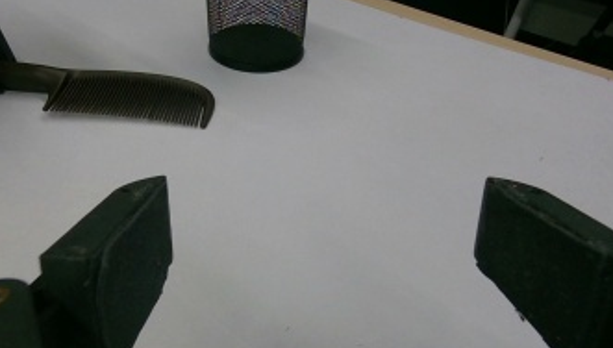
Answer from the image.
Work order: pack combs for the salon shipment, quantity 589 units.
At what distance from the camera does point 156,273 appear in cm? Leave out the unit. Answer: 8.5
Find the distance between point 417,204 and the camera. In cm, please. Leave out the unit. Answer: 23.0
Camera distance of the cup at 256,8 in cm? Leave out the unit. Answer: 28.9
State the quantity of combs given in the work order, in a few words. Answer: 589 units
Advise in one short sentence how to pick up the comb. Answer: Grip it gently by its solid spine or handle to avoid bending the thin teeth.
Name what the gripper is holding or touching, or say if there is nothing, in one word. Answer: Nothing
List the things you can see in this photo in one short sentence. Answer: A dark comb, a black mesh holder and two dark gripper fingers are in view over a white tabletop.
